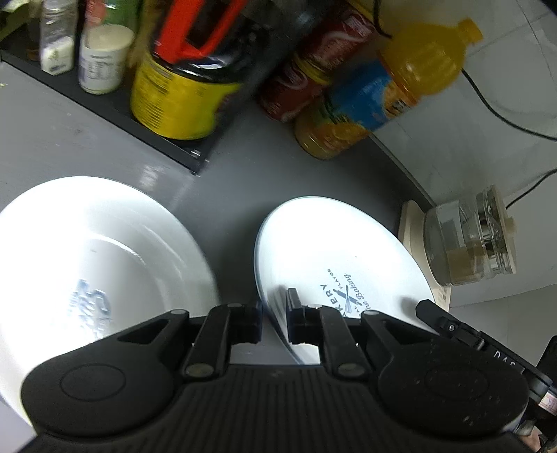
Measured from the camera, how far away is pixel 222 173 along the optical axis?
0.863ft

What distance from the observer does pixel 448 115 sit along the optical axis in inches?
11.65

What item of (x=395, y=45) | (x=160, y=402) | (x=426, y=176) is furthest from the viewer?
(x=426, y=176)

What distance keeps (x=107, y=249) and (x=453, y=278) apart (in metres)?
0.449

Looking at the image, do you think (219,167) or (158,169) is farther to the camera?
(219,167)

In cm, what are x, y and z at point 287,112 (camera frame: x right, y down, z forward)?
(1.5, -15.4, 31.2)

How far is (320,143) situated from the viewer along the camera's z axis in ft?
1.053

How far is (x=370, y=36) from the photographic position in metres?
0.204

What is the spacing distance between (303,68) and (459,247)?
0.323 m

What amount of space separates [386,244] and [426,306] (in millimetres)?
64

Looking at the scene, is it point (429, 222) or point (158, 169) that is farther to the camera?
point (429, 222)

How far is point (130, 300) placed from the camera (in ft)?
0.578

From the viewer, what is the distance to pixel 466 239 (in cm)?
30.3

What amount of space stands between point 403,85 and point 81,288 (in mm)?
349

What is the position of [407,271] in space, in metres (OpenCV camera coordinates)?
(0.114, 0.035, 0.202)

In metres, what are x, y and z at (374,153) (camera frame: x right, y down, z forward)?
(0.164, -0.130, 0.396)

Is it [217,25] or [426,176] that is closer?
[217,25]

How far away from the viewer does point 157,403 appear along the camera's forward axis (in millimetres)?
45

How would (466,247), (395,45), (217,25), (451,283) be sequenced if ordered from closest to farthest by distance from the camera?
(217,25) → (395,45) → (466,247) → (451,283)

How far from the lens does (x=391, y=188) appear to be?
0.442 meters

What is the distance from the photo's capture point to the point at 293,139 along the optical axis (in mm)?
338

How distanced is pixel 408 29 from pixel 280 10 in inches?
6.25

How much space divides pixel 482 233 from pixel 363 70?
26.9cm
